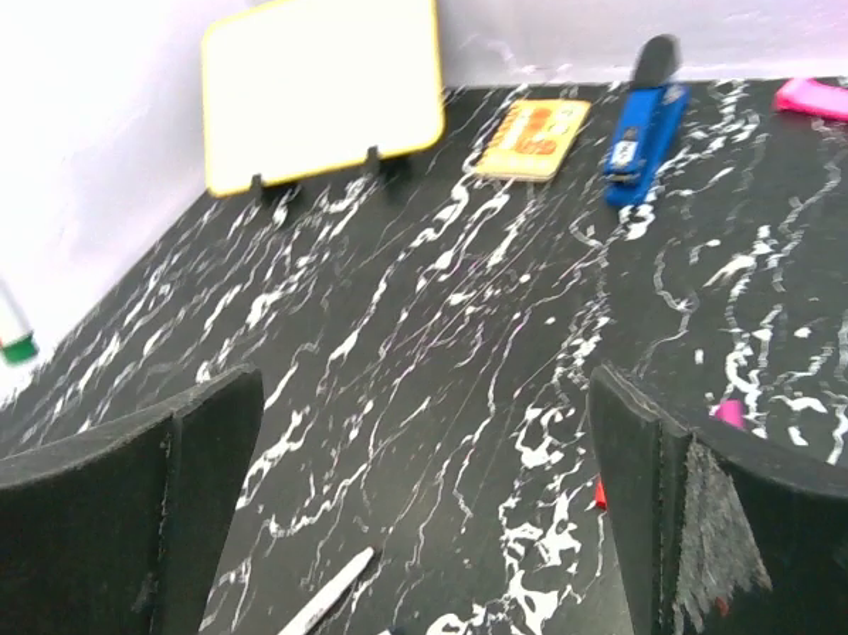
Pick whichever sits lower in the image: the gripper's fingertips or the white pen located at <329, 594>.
the white pen located at <329, 594>
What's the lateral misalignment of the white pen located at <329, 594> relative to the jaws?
6.5 centimetres left
